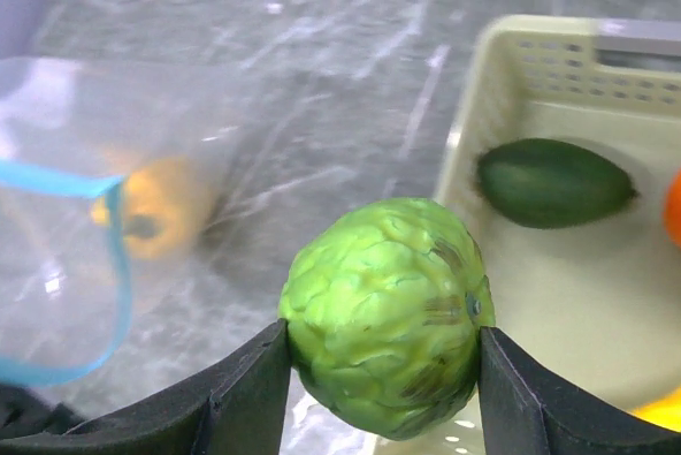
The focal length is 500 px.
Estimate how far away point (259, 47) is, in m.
0.463
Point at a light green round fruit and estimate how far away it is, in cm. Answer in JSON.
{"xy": [387, 305], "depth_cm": 12.5}
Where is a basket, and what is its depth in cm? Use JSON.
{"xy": [655, 91], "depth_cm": 31.2}
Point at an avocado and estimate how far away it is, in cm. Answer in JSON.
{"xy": [550, 183], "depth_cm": 30.1}
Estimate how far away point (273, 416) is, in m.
0.118
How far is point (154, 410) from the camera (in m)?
0.082
